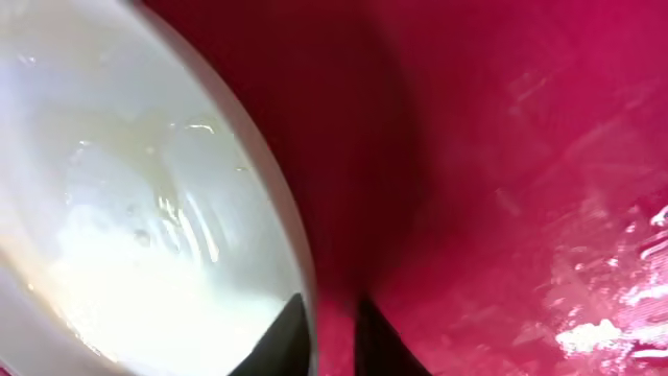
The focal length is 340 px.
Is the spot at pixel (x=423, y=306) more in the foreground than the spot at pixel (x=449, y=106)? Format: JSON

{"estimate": false}

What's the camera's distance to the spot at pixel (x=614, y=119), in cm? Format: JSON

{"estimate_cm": 6.1}

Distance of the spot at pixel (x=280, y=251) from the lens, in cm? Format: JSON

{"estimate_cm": 9.2}

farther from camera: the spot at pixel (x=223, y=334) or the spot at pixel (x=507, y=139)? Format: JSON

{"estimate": "spot at pixel (x=223, y=334)"}

